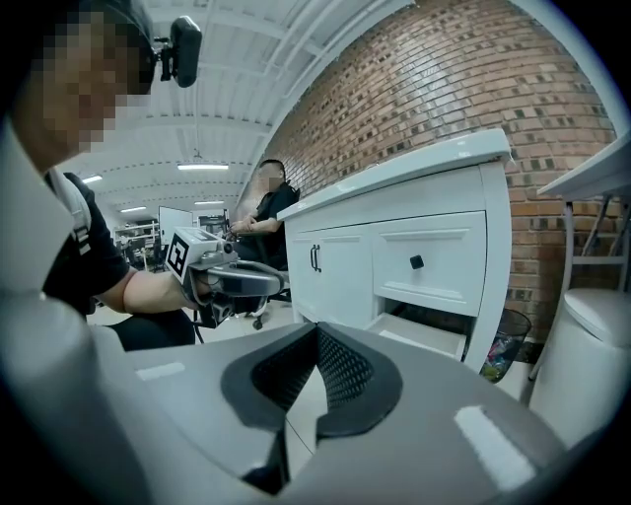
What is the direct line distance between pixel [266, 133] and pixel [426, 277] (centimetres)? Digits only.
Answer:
311.5
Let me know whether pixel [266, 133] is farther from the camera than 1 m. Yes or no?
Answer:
Yes
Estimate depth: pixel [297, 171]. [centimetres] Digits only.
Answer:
158.9
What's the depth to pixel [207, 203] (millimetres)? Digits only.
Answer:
4169
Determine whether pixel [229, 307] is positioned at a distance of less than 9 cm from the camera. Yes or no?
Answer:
No
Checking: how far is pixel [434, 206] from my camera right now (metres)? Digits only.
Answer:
0.271
